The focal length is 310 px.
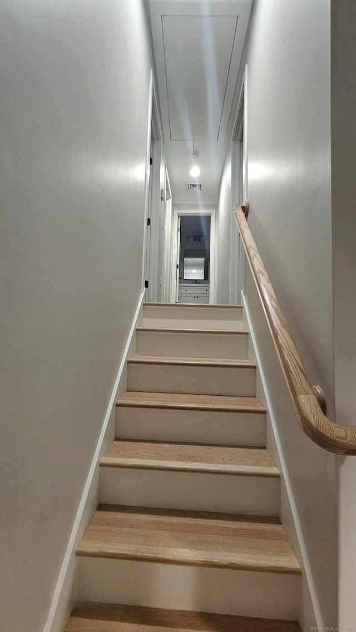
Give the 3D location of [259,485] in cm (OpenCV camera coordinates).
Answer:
(34, 70, 128)

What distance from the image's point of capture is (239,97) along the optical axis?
2.93m

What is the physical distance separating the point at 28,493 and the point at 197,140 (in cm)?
417

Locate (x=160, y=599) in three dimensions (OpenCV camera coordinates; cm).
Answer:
(-6, 97, 105)

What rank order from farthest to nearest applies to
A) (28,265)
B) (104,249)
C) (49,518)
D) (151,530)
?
1. (104,249)
2. (151,530)
3. (49,518)
4. (28,265)

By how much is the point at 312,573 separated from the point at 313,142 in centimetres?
133

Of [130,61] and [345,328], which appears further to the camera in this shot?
[130,61]

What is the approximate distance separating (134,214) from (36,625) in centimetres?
195

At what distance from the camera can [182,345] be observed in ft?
7.02

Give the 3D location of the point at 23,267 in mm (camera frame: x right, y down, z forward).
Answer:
(-380, -120, 757)

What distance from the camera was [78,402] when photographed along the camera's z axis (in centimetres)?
113

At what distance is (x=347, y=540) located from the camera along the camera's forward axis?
78 centimetres

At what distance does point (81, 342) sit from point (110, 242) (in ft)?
1.92

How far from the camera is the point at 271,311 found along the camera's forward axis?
3.59ft

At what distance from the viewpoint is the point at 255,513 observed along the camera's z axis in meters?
1.28

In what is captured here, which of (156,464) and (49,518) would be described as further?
(156,464)

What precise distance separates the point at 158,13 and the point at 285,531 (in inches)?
135

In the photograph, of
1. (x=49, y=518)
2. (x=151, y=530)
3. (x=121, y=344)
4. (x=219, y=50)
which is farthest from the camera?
(x=219, y=50)

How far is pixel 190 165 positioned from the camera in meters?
4.57

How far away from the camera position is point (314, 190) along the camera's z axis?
3.17ft

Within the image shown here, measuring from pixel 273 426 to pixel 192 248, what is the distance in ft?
21.9

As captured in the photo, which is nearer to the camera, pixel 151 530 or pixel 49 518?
pixel 49 518

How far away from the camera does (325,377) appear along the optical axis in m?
0.87
